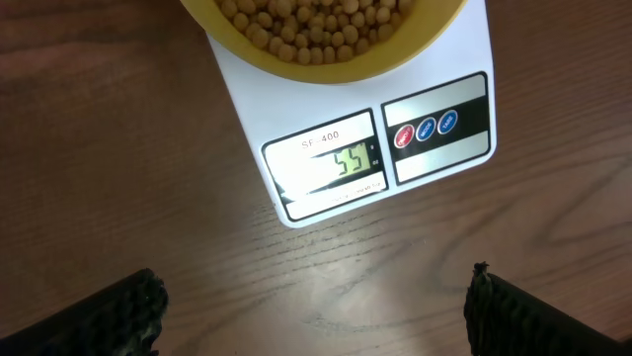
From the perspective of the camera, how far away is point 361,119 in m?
0.187

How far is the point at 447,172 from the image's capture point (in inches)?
8.36

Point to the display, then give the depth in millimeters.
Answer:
[352, 161], 197 millimeters

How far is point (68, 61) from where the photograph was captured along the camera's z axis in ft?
0.580

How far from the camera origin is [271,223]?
8.73 inches

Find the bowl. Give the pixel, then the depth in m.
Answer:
(326, 60), 0.169 m

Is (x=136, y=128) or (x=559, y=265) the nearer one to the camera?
(x=136, y=128)

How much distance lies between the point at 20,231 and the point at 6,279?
0.118ft

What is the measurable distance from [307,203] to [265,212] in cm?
3.5

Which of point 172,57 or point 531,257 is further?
point 531,257

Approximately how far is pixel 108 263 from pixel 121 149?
0.260 feet

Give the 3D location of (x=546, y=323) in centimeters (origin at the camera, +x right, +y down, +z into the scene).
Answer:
(4.7, 3.0, 6.6)

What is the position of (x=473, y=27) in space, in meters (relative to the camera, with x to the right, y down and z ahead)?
(0.088, -0.086, 0.181)

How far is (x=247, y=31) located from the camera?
0.532 feet

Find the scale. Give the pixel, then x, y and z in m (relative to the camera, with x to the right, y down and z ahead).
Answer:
(336, 129), at (0.010, -0.028, 0.187)

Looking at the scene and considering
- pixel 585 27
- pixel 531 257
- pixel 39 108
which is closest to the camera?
pixel 39 108

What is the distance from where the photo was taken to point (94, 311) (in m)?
0.070

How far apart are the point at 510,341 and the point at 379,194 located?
13.4 cm

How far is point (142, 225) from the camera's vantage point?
209mm

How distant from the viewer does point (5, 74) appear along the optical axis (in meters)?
0.174
